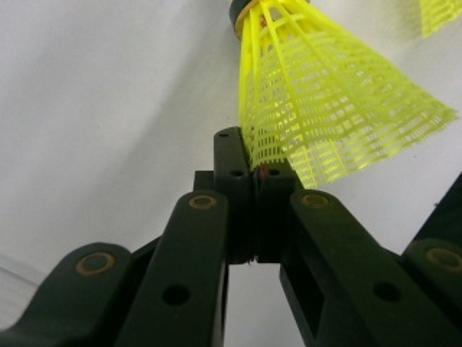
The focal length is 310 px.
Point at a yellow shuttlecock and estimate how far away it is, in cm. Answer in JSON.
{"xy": [334, 110], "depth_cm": 8.7}
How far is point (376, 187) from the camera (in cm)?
15.9
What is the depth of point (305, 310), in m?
0.07
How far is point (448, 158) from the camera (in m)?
0.16
